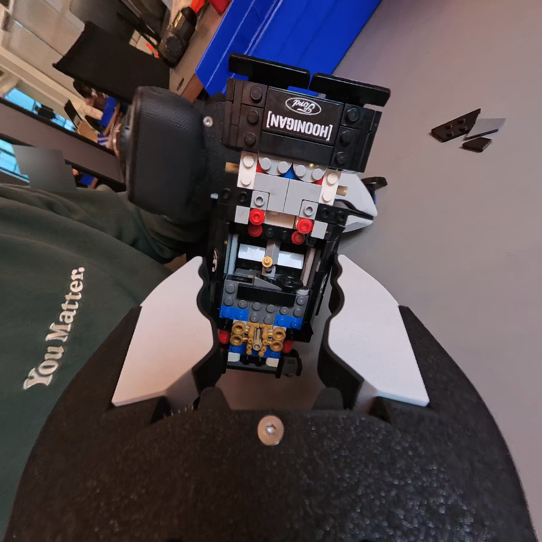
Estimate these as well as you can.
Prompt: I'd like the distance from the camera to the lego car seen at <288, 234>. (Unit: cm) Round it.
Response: about 12 cm

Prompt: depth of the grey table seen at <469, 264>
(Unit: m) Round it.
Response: about 0.15 m

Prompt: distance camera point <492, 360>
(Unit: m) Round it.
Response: about 0.13 m

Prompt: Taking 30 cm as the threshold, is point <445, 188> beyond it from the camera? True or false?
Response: false

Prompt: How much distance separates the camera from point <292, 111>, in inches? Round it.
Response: about 4 in

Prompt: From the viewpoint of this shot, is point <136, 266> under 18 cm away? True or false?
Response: false

